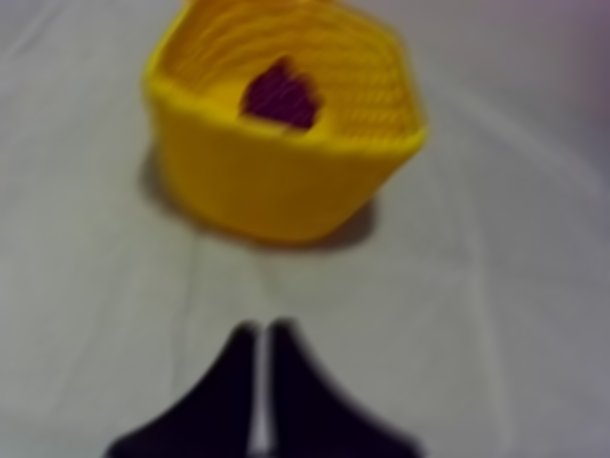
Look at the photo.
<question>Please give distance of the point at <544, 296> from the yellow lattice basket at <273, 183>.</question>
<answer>About 27.0 cm</answer>
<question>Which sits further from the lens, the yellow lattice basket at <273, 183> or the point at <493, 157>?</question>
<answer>The point at <493, 157></answer>
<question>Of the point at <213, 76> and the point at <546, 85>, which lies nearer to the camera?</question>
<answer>The point at <213, 76></answer>
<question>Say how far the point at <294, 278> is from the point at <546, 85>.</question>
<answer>About 58.7 cm</answer>
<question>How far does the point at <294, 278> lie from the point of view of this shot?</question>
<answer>About 32.1 cm</answer>
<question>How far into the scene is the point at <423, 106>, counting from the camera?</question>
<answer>About 51.6 cm</answer>
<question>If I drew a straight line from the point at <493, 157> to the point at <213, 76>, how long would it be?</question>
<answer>About 31.0 cm</answer>
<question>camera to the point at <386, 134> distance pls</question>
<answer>About 34.9 cm</answer>
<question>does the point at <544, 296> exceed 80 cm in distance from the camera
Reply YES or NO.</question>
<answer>NO</answer>
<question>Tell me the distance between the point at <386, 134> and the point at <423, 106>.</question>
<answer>About 19.4 cm</answer>
